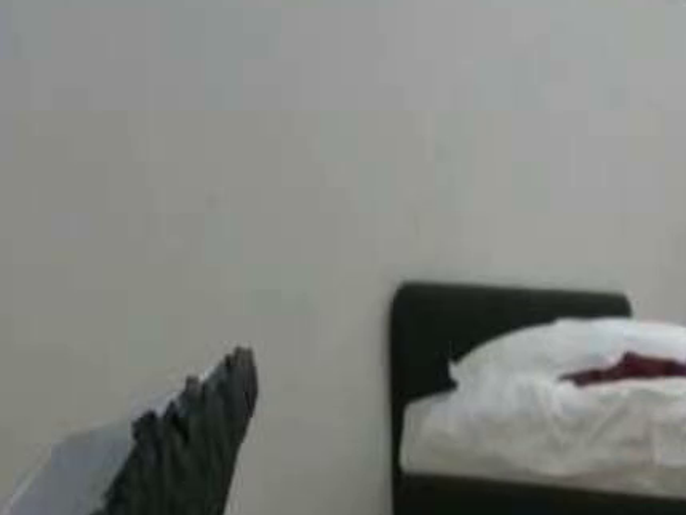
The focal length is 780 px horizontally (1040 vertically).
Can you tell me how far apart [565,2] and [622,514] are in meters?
2.111

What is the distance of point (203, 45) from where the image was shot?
2.528 metres

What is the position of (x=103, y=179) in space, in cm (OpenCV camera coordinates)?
(-63.3, -14.8, 233.6)

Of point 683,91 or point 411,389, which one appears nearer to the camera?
point 411,389

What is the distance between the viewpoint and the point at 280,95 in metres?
2.669

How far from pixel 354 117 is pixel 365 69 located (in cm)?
14.4

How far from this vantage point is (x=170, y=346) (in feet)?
7.892

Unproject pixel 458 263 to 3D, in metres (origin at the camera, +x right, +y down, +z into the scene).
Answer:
(0.455, 0.016, 3.059)

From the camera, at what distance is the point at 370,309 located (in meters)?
2.809

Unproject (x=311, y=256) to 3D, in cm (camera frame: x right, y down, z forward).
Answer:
(-9.5, 0.3, 268.8)

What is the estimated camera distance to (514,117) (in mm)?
3284

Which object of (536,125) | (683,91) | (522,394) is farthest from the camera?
(683,91)

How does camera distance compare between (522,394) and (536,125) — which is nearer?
(522,394)

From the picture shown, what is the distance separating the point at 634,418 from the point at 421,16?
60.25 inches

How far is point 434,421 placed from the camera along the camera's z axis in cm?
262.2

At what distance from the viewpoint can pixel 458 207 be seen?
307.8cm

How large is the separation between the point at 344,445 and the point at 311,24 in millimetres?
1068

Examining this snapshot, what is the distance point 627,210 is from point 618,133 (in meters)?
0.287

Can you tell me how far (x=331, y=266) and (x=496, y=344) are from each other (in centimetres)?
61.5

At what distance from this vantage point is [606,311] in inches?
138.92

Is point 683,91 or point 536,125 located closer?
point 536,125

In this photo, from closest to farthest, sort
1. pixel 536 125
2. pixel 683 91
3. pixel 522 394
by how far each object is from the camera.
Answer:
pixel 522 394 → pixel 536 125 → pixel 683 91

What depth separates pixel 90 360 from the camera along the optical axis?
228.5 centimetres
